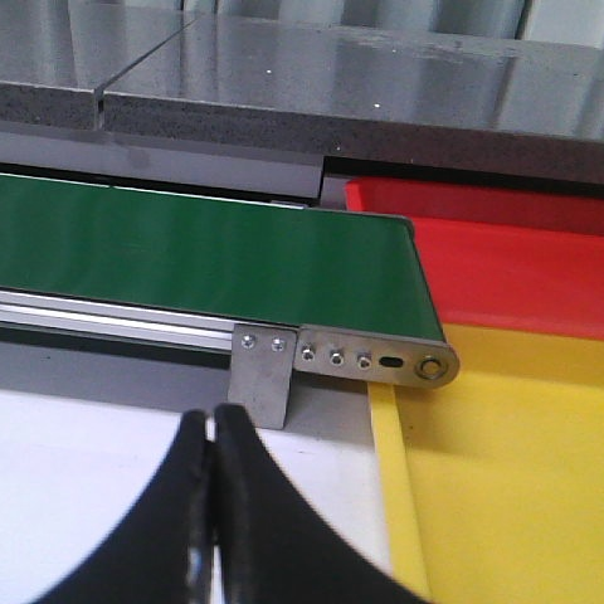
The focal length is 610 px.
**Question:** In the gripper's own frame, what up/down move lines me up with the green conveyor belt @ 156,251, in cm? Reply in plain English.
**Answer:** For the arm to point straight at the green conveyor belt @ 156,251, its up/down shift in the gripper frame is 4.0 centimeters down.

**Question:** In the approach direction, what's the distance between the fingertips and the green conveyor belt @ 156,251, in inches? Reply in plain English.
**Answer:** The along-axis distance from the fingertips to the green conveyor belt @ 156,251 works out to 10.4 inches.

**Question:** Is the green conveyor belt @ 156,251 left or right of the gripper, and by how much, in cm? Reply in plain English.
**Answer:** The left-right offset of the green conveyor belt @ 156,251 with respect to the end effector is 3.3 centimeters to the left.

